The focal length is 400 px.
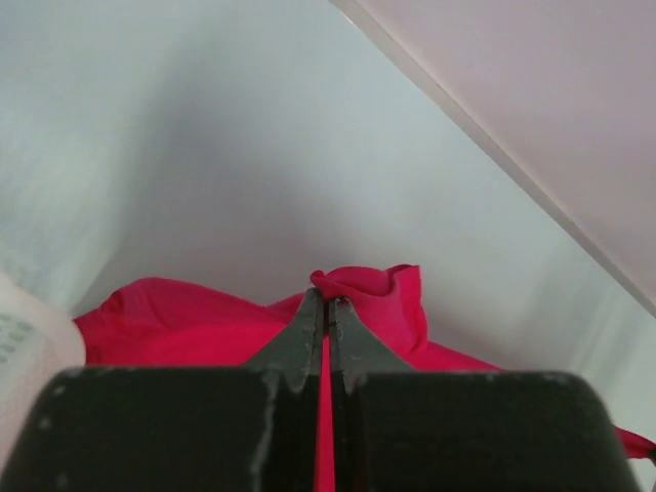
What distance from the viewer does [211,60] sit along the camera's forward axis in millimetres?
361

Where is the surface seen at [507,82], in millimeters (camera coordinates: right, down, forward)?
(181, -171, 408)

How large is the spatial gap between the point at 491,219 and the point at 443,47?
0.214 m

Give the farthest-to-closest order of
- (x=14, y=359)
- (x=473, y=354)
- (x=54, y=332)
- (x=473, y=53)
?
1. (x=473, y=354)
2. (x=473, y=53)
3. (x=14, y=359)
4. (x=54, y=332)

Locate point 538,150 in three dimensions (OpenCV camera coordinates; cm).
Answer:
(24.8, -11.9, 47.6)

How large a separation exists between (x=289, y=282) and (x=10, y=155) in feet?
0.818

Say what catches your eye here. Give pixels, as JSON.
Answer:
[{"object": "red shirt", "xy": [185, 320]}]

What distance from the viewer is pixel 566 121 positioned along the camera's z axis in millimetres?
413

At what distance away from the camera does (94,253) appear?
329mm

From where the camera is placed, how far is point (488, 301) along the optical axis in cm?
51.2

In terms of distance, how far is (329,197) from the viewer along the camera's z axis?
41.4 centimetres

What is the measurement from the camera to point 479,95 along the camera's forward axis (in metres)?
0.446

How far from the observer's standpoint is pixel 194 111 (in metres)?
0.358

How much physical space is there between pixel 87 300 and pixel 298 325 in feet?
0.973

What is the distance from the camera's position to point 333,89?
0.410 m

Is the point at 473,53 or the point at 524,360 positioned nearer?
the point at 473,53

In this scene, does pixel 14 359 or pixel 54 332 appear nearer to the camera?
pixel 54 332

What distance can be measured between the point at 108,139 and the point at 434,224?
0.343 meters
